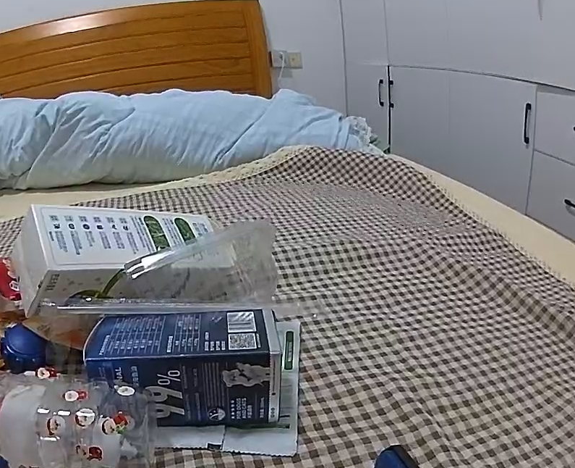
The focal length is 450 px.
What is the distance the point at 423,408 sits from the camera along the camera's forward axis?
1.005 feet

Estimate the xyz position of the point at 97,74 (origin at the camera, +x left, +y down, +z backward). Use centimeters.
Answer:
(79.3, -74.6, -177.4)

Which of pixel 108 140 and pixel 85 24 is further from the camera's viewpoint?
pixel 85 24

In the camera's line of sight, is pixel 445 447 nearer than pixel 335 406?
Yes

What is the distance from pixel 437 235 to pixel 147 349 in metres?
0.479

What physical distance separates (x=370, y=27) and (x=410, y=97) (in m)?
0.441

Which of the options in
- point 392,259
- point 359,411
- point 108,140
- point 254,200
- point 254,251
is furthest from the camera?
point 108,140

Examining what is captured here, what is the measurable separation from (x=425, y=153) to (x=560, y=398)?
151.5 cm

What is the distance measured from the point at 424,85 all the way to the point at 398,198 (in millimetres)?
1053

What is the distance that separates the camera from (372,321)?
0.425m

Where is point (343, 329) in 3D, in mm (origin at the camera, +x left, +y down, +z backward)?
(-54, 87, -412)

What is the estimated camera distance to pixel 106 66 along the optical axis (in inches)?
70.02

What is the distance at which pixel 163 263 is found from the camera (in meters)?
0.348

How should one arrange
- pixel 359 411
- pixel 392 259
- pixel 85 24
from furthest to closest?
pixel 85 24 → pixel 392 259 → pixel 359 411

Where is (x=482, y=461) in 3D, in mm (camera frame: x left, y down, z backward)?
(-141, 142, -255)

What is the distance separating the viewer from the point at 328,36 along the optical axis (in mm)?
2150

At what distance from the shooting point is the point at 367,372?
0.350m

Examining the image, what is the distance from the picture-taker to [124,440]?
0.710 ft

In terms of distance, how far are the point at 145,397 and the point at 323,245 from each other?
1.131ft

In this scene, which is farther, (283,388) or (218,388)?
(283,388)

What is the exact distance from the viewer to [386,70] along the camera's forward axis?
6.162 ft

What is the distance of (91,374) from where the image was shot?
256 millimetres

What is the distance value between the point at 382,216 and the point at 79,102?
0.702 metres
